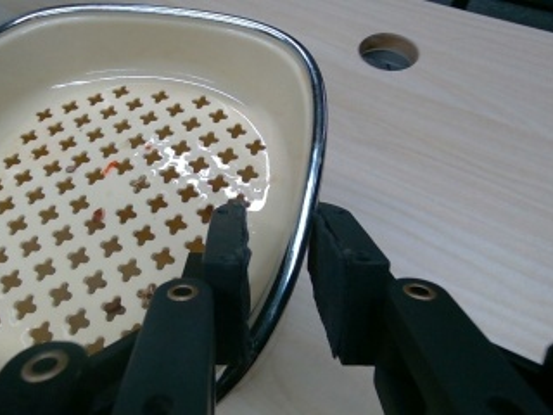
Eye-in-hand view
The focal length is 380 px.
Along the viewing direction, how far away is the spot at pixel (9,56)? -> 17.9 centimetres.
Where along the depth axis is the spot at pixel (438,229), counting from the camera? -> 24.3 centimetres.
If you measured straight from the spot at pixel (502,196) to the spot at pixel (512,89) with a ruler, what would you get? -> 10.4 centimetres.
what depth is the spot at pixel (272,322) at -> 9.0 centimetres.
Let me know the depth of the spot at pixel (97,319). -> 13.9 centimetres.
